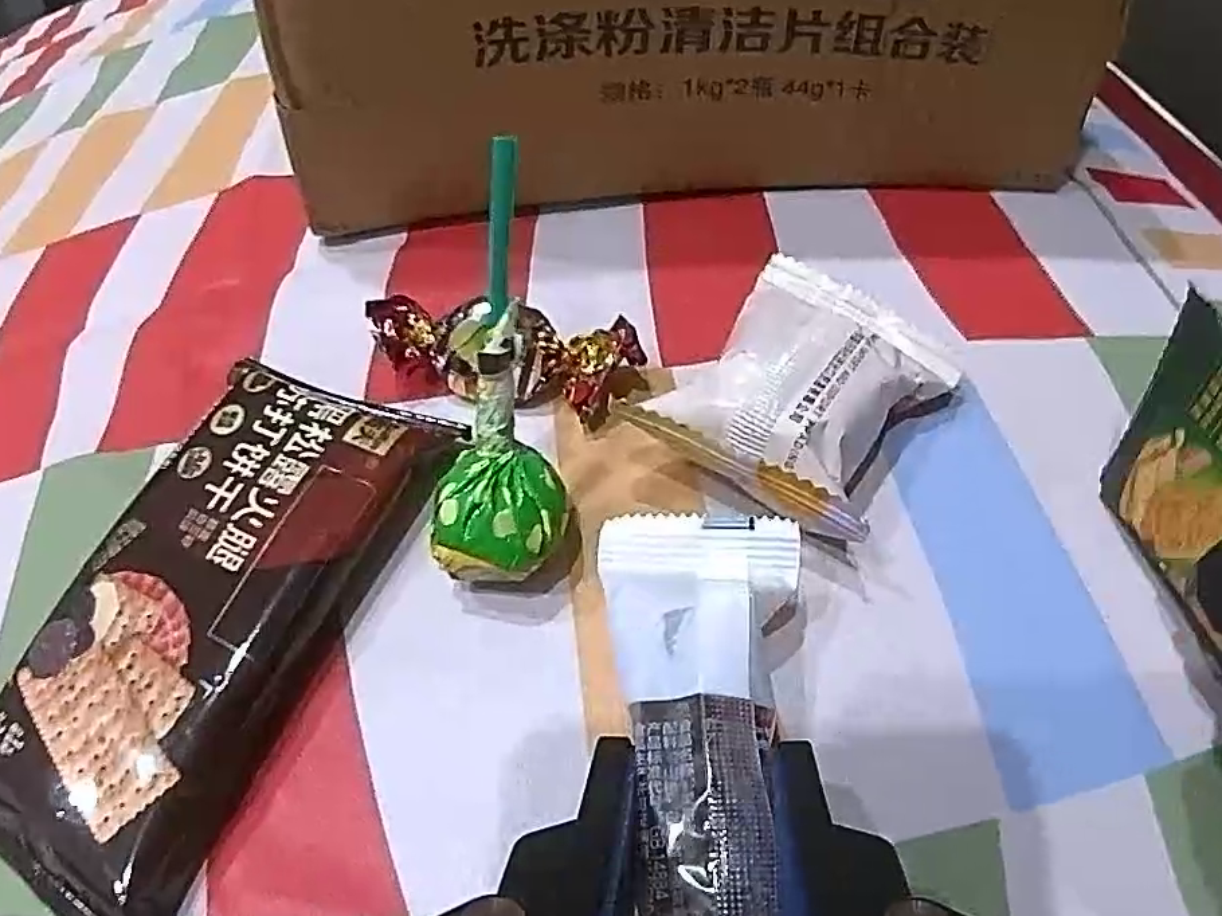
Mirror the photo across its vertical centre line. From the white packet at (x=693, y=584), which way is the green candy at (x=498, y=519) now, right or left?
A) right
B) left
A
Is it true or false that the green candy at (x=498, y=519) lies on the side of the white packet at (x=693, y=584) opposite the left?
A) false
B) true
A
